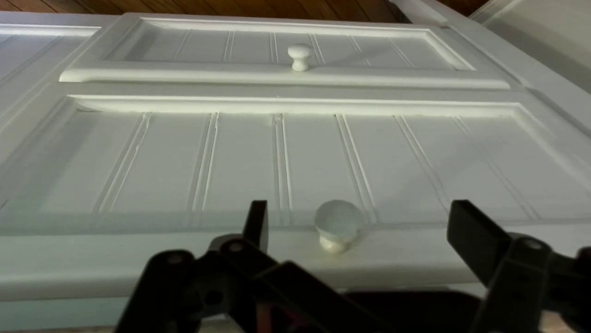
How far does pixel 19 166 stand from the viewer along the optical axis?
0.735 feet

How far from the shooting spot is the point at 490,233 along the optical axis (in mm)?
127

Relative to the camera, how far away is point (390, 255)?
0.613ft

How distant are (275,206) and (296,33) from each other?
0.325m

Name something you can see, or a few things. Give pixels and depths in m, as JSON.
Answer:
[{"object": "round white knob", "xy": [340, 224], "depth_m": 0.174}, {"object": "white top drawer", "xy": [258, 161], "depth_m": 0.252}]

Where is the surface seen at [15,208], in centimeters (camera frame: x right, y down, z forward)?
(-16.8, 2.4, 20.2)

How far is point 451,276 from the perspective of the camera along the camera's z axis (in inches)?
7.32

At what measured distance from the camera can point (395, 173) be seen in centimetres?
25.3

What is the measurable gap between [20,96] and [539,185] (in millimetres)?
450

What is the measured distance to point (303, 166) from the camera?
0.251 m

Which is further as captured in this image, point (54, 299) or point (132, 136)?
point (132, 136)

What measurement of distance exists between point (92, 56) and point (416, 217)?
0.352 meters

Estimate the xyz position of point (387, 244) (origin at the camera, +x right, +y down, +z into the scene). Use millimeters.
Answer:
(51, 44, 193)

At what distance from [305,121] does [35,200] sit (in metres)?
0.200

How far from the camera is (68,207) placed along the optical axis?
0.206m

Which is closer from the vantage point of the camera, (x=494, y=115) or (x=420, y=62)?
(x=494, y=115)

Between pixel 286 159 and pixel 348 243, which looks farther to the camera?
pixel 286 159

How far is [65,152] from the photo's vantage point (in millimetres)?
245
